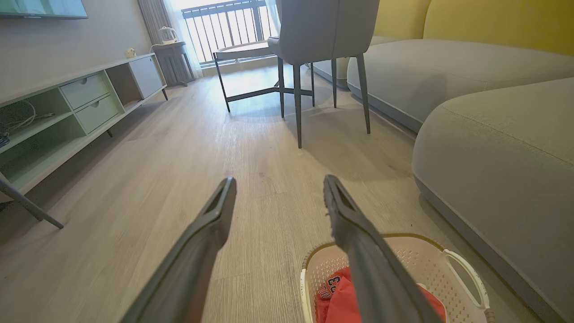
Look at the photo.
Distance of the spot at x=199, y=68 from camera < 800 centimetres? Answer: Yes.
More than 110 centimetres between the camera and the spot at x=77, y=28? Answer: Yes.
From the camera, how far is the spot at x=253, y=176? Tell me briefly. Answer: The depth is 101.6 centimetres.
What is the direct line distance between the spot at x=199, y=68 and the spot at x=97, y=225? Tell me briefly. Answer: It comes to 311.3 centimetres.
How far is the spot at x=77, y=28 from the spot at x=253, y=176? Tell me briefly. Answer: approx 220.9 centimetres
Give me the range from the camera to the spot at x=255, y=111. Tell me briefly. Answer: Somewhere near 177.0 centimetres.
